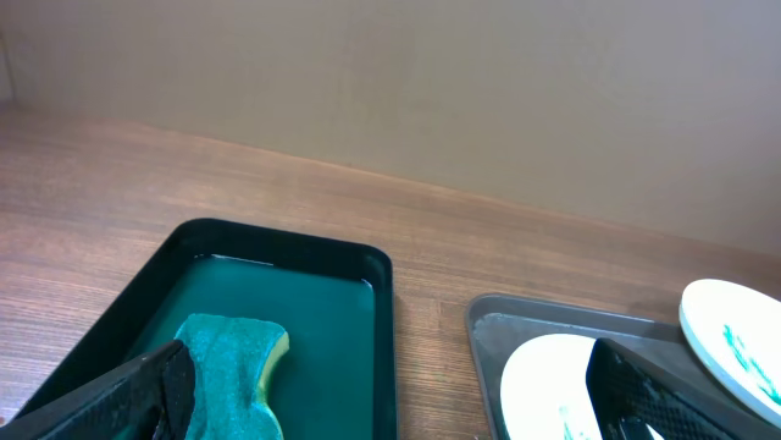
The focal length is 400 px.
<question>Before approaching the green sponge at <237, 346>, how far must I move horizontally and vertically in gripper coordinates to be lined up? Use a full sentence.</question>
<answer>Aligning the claw with the green sponge at <237, 346> in gripper coordinates takes 0.097 m to the left and 0.109 m down.</answer>
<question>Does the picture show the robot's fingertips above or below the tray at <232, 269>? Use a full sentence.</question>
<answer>The robot's fingertips appear below the tray at <232, 269> in the picture.</answer>
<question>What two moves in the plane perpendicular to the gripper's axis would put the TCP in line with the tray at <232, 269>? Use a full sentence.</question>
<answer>The in-plane displacement from the gripper axis to the tray at <232, 269> amounts to 0.141 m to the left and 0.121 m down.</answer>
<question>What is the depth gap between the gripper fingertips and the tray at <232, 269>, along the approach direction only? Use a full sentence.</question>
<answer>The forward distance from the fingertips along the gripper's axis to the tray at <232, 269> is 0.226 m.</answer>
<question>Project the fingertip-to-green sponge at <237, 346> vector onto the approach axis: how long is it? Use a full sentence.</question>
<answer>Ignoring sideways offset, the green sponge at <237, 346> is ahead of the fingertips along the gripper's axis by 0.119 m.</answer>
